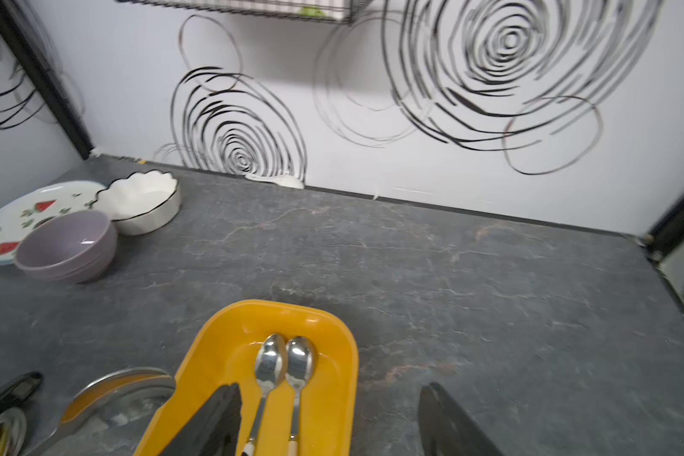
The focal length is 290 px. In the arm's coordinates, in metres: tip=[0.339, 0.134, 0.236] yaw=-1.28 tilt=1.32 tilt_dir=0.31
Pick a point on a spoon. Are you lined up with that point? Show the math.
Spoon: pixel (271, 361)
Spot straight below the gripper: below the image
Error right in the image: about -0.080 m
Error up in the image: about 0.112 m
Image right, in the arm's axes = (cos(yaw), sin(yaw)) = (cos(-1.28), sin(-1.28)) = (0.287, -0.958)
Image up, in the arm's axes = (-sin(yaw), cos(yaw)) = (0.958, 0.287)
Move = error right * image right + error up * image up = -0.080 * (0.287, -0.958) + 0.112 * (0.958, 0.287) = (0.084, 0.109) m
Target = tip + move = (0.339, 0.134) + (0.084, 0.109) = (0.423, 0.243) m
Distance to move = sqrt(0.084^2 + 0.109^2) = 0.138 m
Lined up (within 0.02 m)? 0.138 >= 0.02, so no
